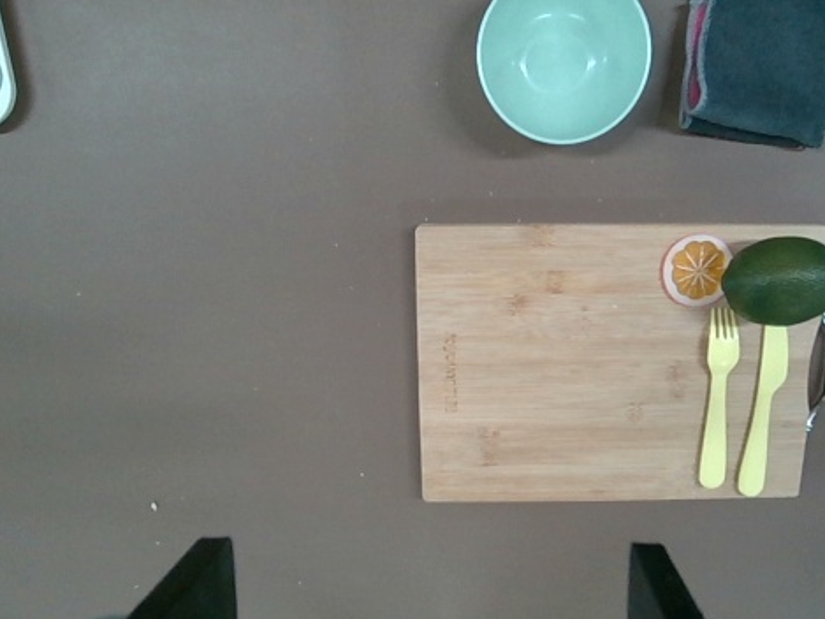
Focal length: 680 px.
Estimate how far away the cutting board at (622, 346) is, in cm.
58.6
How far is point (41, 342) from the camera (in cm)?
56.3
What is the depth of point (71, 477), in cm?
59.3
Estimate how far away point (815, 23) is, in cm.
49.3
